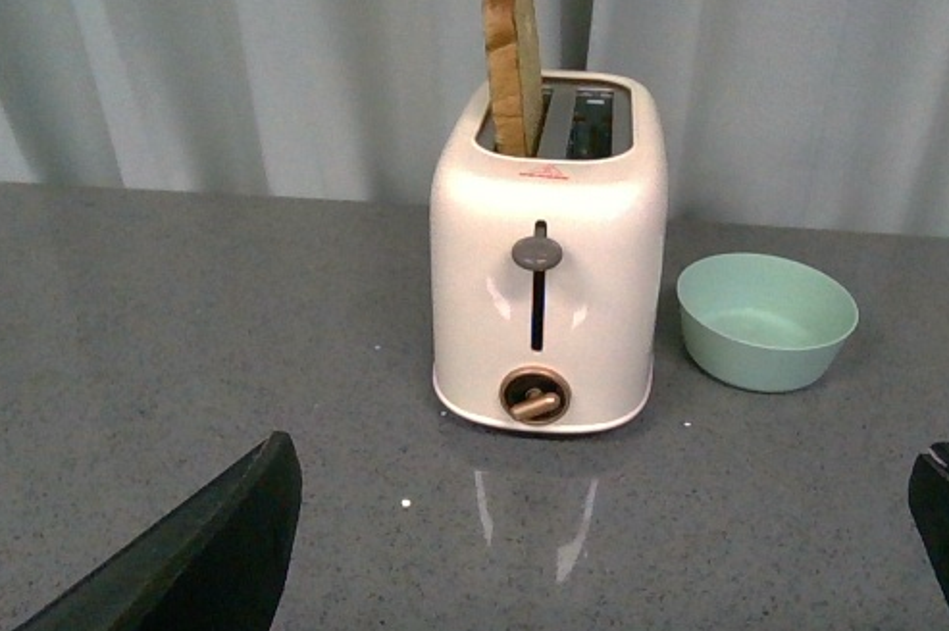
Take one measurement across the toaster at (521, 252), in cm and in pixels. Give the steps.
Actual span ≈ 11.9 cm
Opposite edges: (432, 252), (661, 252)
Span in the image = 661 − 432 = 229 px
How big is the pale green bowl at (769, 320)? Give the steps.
Actual span ≈ 11.3 cm
Opposite edges: (684, 323), (855, 323)
Span in the image = 855 − 684 = 171 px
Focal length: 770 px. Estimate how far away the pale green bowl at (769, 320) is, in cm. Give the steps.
Distance from the camera = focal length × actual span ÷ span in the image = 770 × 11.3 ÷ 171 = 50.9 cm
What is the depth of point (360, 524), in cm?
39.9
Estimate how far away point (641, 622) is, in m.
0.352
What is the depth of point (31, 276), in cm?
61.2
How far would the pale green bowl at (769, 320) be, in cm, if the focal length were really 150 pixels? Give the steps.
Distance from the camera = focal length × actual span ÷ span in the image = 150 × 11.3 ÷ 171 = 9.9 cm
